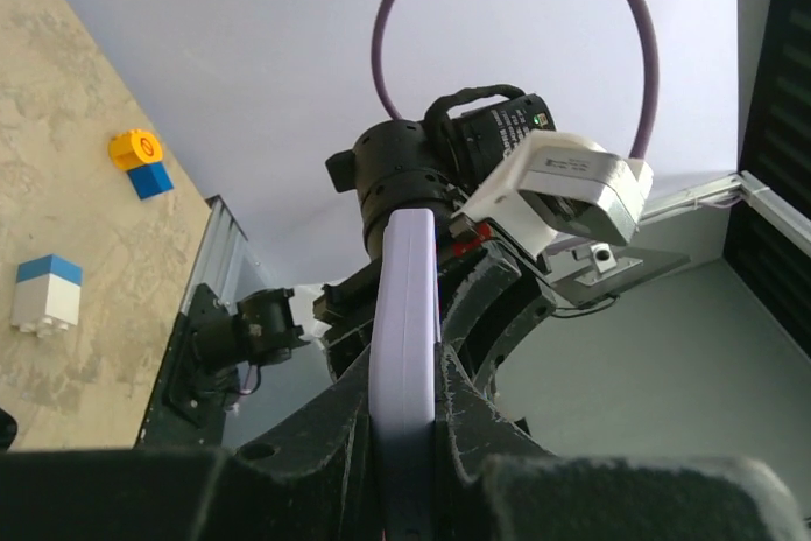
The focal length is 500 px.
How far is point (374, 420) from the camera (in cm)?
8.8
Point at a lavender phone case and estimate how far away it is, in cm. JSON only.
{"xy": [404, 297], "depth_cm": 10.3}
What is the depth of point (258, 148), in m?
0.793
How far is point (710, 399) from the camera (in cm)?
285.3
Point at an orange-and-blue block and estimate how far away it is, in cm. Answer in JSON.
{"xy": [140, 164], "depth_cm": 61.1}
